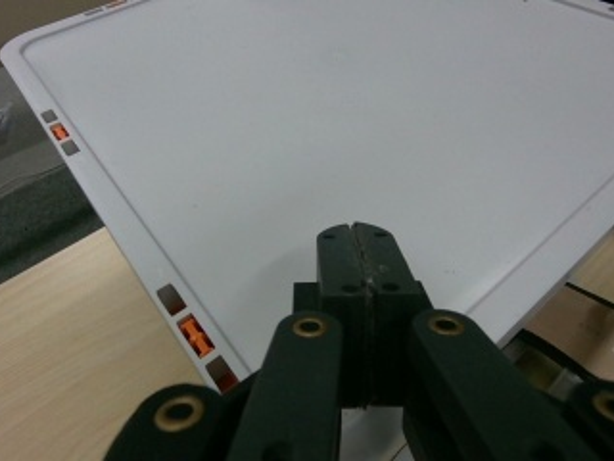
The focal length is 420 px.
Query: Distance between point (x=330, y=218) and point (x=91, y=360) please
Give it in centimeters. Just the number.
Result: 24.6
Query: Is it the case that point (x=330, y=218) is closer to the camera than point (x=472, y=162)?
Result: Yes
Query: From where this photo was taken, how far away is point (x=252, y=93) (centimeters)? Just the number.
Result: 17.5
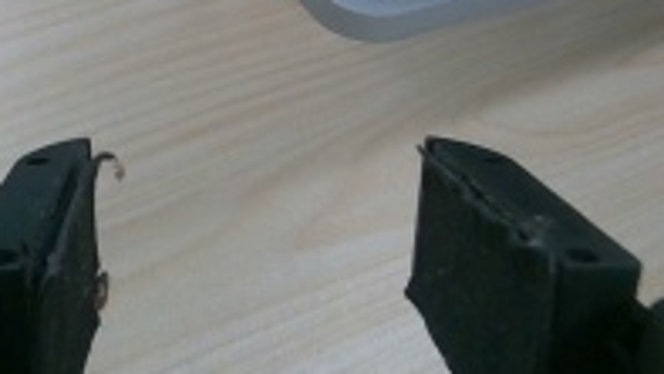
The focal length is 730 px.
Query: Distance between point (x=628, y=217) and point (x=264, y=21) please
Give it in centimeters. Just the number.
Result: 14.0
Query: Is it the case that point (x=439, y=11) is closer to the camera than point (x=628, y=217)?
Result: No
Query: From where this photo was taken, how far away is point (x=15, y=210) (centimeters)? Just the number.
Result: 7.8
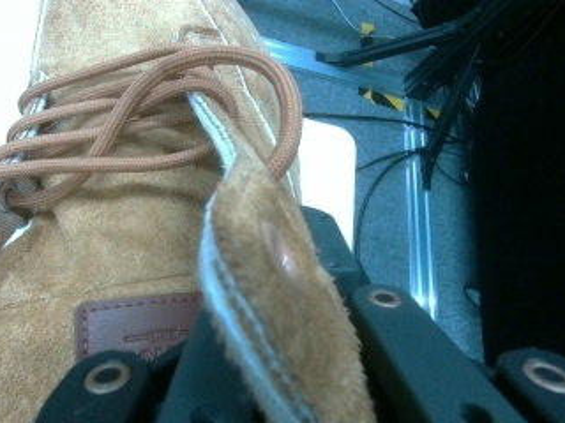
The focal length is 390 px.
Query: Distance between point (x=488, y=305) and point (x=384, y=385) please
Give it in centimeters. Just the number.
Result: 125.0
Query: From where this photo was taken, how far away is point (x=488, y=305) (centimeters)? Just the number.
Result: 114.6
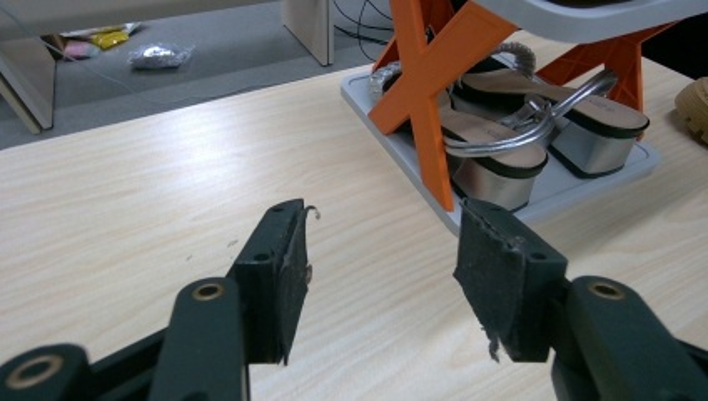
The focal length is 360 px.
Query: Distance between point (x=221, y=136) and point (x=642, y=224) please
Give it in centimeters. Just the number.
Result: 39.7
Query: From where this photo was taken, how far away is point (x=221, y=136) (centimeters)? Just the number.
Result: 37.0
